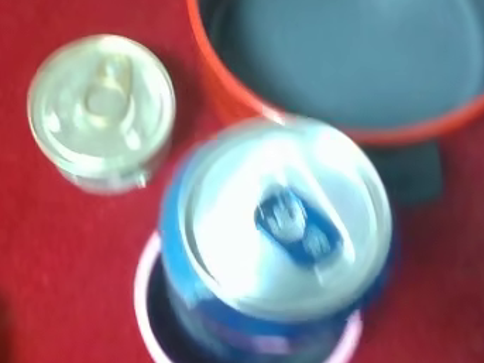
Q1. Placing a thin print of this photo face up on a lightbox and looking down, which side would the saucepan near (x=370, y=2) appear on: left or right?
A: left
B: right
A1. B

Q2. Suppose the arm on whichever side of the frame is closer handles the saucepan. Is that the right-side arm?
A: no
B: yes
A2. B

